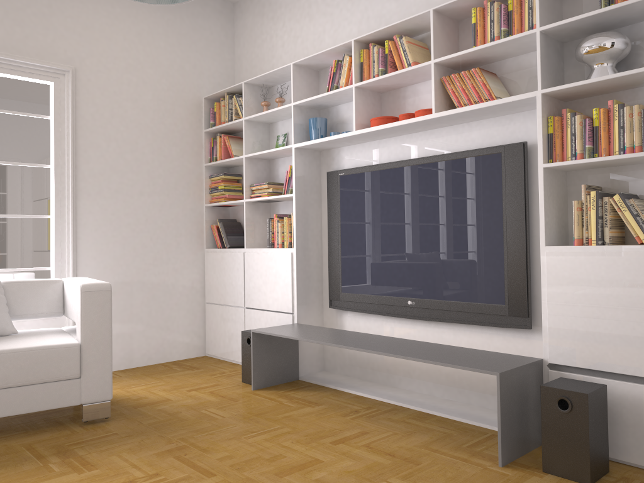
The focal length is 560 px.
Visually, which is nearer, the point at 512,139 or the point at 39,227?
the point at 512,139

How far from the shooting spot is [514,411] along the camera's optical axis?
8.77 ft

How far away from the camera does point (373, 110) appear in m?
4.02

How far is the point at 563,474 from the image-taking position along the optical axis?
2.45 metres

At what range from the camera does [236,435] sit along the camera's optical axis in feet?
10.1

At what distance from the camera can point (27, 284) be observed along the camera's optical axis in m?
3.69

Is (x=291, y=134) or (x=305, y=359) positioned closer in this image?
(x=305, y=359)

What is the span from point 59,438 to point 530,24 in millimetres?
3419

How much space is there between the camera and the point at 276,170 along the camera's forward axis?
499 cm

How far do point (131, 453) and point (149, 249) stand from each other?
2401 mm

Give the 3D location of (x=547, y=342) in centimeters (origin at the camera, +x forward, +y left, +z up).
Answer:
(287, -116, -58)

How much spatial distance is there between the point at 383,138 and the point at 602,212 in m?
1.70

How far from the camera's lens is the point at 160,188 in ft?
16.6

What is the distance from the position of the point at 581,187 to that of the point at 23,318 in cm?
351

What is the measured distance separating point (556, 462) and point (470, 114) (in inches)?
75.8

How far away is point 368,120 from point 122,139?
2.22 metres

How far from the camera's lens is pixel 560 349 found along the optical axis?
9.20 feet

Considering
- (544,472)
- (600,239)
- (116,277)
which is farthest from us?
(116,277)

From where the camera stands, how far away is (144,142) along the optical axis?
4.96 metres

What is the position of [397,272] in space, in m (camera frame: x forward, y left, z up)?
(3.86, -0.52, -0.30)

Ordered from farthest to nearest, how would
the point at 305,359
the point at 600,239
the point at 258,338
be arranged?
the point at 305,359 > the point at 258,338 > the point at 600,239

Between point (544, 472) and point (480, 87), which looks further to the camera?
point (480, 87)

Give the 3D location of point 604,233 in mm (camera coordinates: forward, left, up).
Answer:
(2735, -1386, -16)
